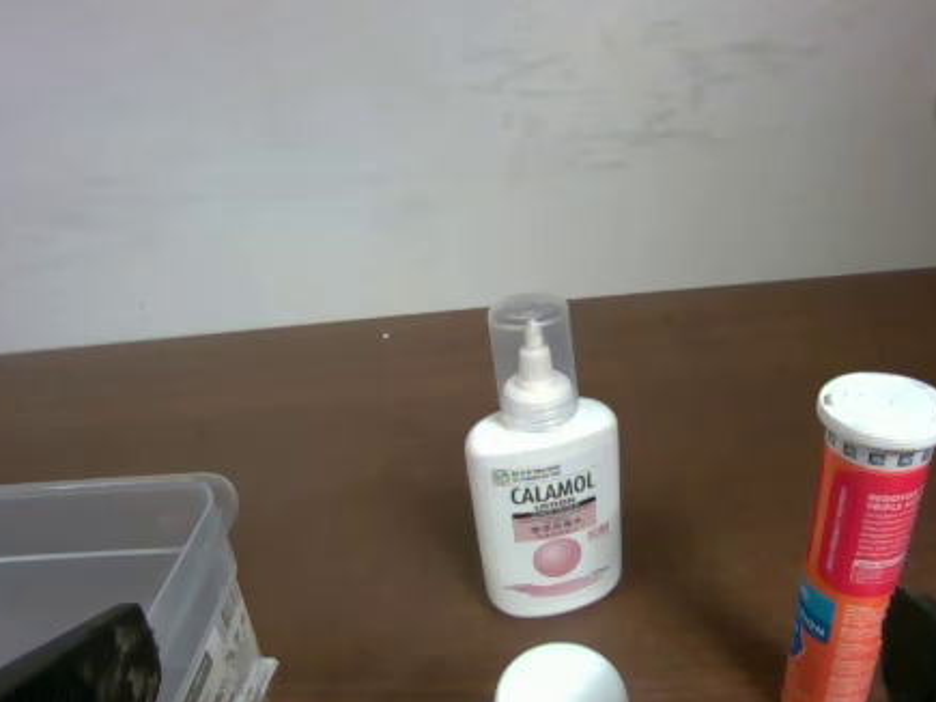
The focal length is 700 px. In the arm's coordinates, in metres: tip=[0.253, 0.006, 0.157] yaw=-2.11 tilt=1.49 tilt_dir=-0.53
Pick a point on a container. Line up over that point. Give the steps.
Container: at (887, 416)
Going straight down, the gripper lands: below the image
Offset right in the image ≈ 0.104 m
Offset up in the image ≈ 0.096 m
Image right, in the arm's axes = (cos(yaw), sin(yaw)) = (cos(-2.11), sin(-2.11)) = (-0.513, -0.858)
Image up, in the arm's axes = (-sin(yaw), cos(yaw)) = (0.858, -0.513)
Move = offset right × image right + offset up × image up = 0.104 × (-0.513, -0.858) + 0.096 × (0.858, -0.513) = (0.029, -0.138) m
Goal = tip + move = (0.253, 0.006) + (0.029, -0.138) = (0.282, -0.132) m
Length of the move = √(0.029² + (-0.138)²) = 0.141 m
Lined up to begin with (within 0.02 m)? 0.141 ≥ 0.02, so no
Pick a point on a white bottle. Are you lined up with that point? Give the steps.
White bottle: at (543, 448)
Going straight down, the gripper lands: below the image
Offset right in the image ≈ 0.010 m
Offset up in the image ≈ 0.158 m
Image right, in the arm's axes = (cos(yaw), sin(yaw)) = (cos(-2.11), sin(-2.11)) = (-0.513, -0.858)
Image up, in the arm's axes = (-sin(yaw), cos(yaw)) = (0.858, -0.513)
Move = offset right × image right + offset up × image up = 0.010 × (-0.513, -0.858) + 0.158 × (0.858, -0.513) = (0.130, -0.090) m
Goal = tip + move = (0.253, 0.006) + (0.130, -0.090) = (0.383, -0.084) m
Length of the move = √(0.130² + (-0.090)²) = 0.158 m
Lined up (within 0.02 m)? 0.158 ≥ 0.02, so no
